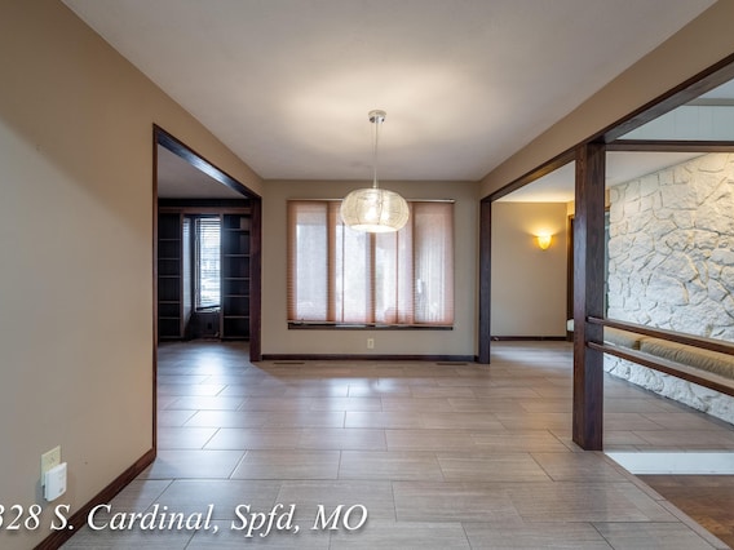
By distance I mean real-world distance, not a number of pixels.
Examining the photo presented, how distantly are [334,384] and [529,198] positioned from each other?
4.70 metres

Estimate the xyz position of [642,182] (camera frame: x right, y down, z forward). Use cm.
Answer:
(337, -113, 445)

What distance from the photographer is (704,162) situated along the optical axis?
12.0 ft

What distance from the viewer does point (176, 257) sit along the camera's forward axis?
6.53 metres

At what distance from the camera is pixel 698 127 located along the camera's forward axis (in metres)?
2.73

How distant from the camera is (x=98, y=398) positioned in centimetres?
184

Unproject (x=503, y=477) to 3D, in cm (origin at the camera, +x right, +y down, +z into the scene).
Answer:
(81, 121, 218)

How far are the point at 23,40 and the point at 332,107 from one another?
168cm

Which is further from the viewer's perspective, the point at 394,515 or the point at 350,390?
the point at 350,390

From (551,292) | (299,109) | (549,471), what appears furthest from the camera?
(551,292)

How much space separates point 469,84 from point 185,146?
2.06 meters

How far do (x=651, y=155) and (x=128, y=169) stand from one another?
15.1ft

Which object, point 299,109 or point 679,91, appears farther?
point 299,109

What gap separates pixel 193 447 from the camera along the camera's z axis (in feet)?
8.24

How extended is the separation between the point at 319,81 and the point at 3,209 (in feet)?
5.65

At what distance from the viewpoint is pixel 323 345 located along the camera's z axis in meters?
5.00

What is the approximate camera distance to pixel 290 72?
220cm

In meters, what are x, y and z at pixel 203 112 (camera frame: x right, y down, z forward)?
(-1.23, -1.22, 2.75)

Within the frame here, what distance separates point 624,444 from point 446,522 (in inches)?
68.8

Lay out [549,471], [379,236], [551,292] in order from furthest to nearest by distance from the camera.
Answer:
[551,292], [379,236], [549,471]

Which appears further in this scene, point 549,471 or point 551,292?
point 551,292

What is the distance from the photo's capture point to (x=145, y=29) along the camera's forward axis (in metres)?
1.80

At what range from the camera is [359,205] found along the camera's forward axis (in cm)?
300
